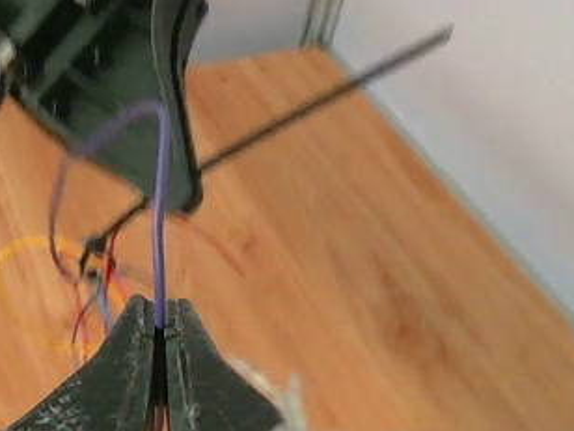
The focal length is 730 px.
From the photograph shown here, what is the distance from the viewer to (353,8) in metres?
0.948

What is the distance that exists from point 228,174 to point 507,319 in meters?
0.300

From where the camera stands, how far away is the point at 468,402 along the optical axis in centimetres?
62.2

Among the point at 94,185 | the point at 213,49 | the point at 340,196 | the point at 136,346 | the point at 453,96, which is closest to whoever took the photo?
the point at 136,346

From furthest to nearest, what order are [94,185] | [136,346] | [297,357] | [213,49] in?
[213,49] → [94,185] → [297,357] → [136,346]

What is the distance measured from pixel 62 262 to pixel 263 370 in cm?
20.3

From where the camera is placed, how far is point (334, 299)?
670mm

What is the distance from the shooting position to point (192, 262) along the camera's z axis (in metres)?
0.666

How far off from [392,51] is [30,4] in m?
0.635

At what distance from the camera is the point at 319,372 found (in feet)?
2.003

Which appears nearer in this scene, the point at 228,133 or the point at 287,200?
the point at 287,200

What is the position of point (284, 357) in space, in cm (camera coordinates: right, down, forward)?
(-0.4, 11.8, 61.4)

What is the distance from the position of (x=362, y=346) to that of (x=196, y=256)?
16.8 cm

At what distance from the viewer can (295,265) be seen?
688mm

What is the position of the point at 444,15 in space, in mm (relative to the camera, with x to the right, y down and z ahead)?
(165, -213, 813)

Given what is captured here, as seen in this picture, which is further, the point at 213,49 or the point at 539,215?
the point at 213,49

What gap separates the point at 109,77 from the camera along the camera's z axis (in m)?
0.315

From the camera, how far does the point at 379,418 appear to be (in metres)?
0.591

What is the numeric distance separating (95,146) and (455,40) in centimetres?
58.5

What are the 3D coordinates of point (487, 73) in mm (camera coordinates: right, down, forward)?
(199, -143, 776)

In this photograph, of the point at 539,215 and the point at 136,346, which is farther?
the point at 539,215

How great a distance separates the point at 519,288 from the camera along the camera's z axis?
0.726 metres

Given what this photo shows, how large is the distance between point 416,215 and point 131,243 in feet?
0.966
